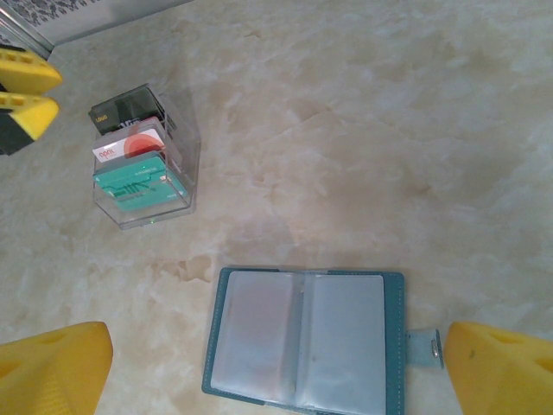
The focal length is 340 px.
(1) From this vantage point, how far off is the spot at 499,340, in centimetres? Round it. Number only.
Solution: 8
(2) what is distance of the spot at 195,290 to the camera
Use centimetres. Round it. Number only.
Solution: 32
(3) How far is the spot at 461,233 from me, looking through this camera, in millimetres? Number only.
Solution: 248
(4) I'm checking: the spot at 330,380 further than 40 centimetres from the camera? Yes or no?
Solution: No.
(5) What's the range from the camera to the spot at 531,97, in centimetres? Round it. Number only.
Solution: 27
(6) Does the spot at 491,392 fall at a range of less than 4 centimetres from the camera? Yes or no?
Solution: No.
